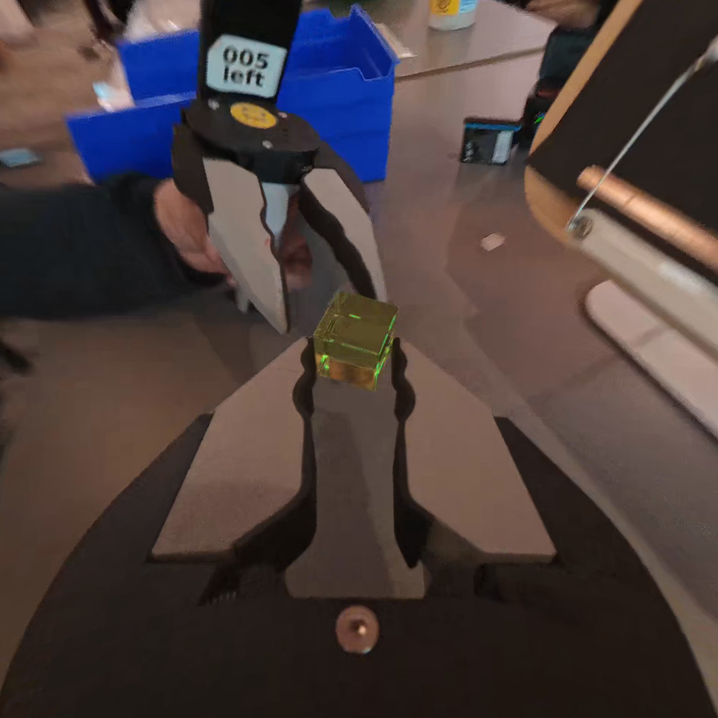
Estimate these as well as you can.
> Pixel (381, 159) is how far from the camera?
38.5 centimeters
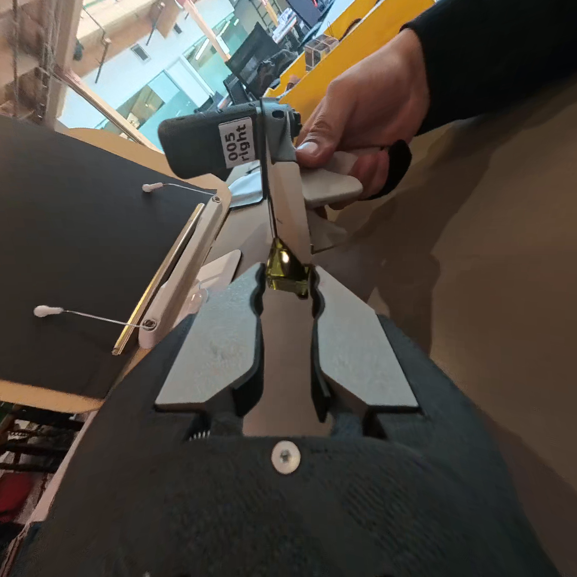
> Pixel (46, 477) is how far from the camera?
206.9 centimeters
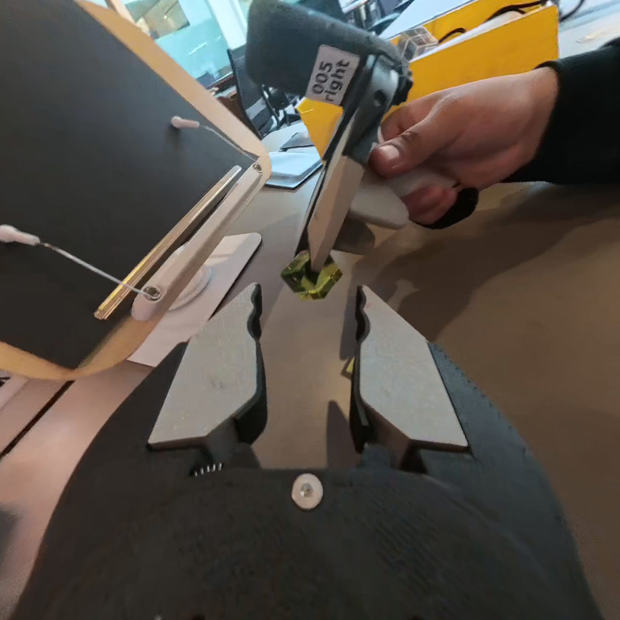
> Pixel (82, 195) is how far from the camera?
19.9 centimeters
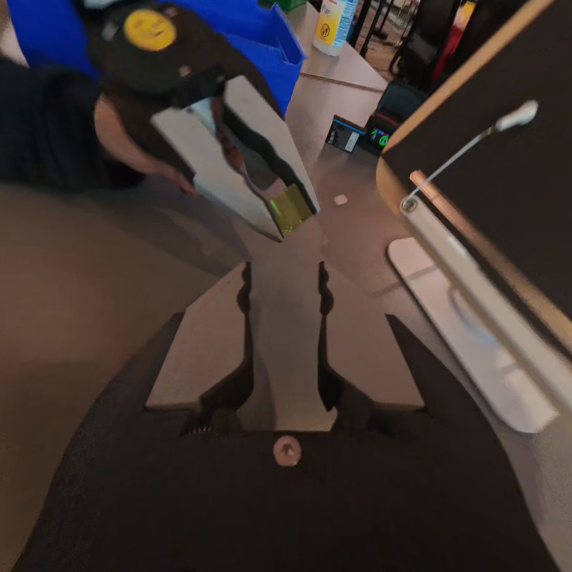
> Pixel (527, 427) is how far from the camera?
21.4 centimeters
